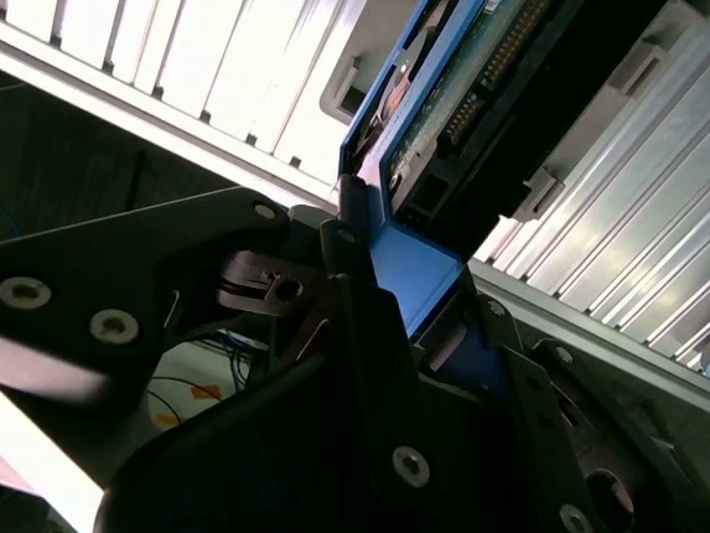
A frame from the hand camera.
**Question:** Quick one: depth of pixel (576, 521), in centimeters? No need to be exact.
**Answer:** about 7 centimeters

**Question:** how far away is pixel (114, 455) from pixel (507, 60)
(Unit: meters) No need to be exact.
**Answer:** about 0.11 meters

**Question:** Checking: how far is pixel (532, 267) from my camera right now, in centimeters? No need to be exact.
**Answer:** about 46 centimeters

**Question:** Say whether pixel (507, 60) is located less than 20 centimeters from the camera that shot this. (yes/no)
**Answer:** yes

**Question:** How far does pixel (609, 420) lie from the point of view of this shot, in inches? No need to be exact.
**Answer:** about 4 inches

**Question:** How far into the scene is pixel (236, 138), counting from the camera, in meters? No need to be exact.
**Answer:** about 0.40 meters

